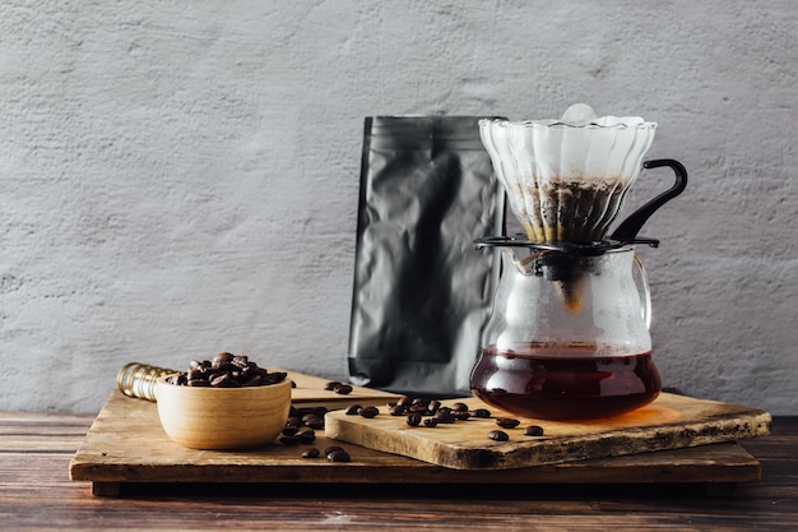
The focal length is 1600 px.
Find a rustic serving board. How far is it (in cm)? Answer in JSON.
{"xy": [171, 462], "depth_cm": 94.8}
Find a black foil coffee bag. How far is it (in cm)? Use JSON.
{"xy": [423, 254], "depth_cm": 122.3}
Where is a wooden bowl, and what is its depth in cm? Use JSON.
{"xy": [223, 415], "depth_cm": 97.8}
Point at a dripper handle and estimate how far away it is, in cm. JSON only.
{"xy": [654, 203], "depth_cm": 103.5}
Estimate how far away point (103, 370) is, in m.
1.27
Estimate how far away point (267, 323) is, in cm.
127.9
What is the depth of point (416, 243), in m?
1.23
